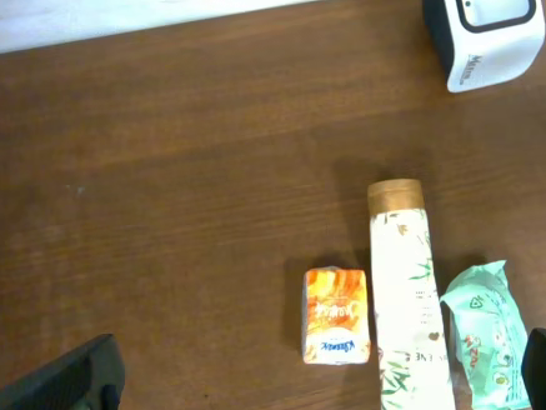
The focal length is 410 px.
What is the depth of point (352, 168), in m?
0.399
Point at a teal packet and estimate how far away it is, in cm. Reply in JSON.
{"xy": [487, 339], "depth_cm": 31.3}
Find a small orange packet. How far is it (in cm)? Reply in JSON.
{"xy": [337, 343], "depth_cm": 33.3}
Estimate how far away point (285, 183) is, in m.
0.394
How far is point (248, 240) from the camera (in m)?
0.379
